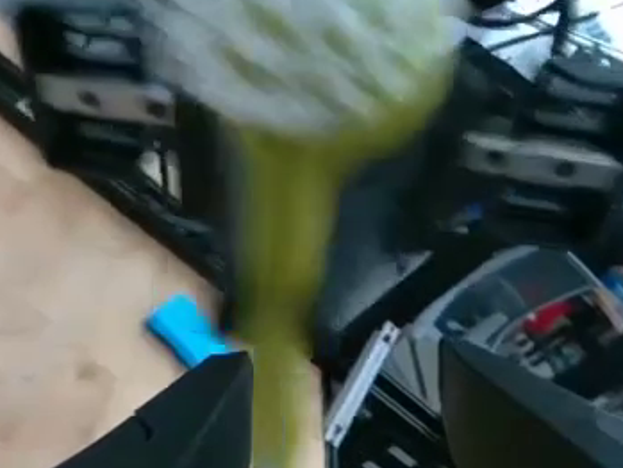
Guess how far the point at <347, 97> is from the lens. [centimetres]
7.2 cm.

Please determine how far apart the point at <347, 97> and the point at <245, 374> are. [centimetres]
4.7 cm.

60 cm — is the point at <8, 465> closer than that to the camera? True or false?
True.

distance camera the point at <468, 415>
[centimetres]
9.1 cm.

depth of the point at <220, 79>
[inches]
2.8 in.

